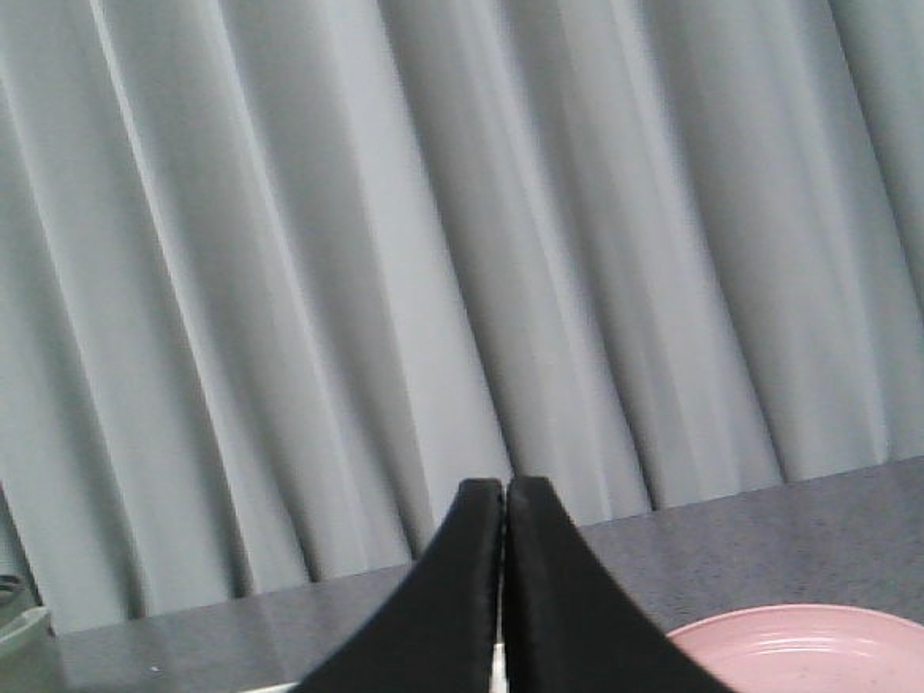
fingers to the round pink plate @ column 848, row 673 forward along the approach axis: 229 millimeters
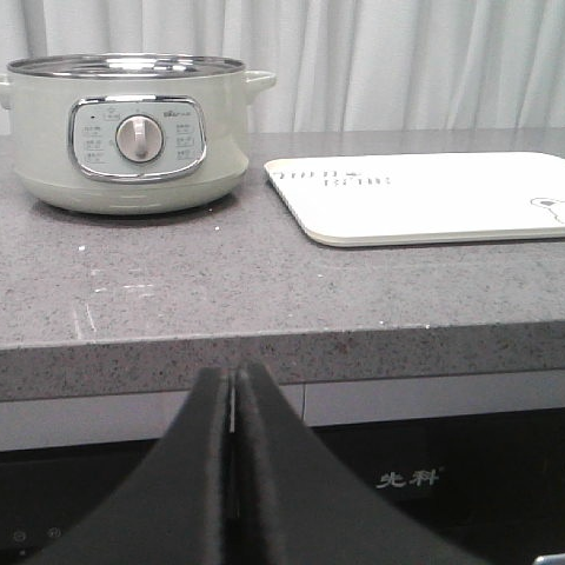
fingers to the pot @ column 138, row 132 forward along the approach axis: 396 millimeters
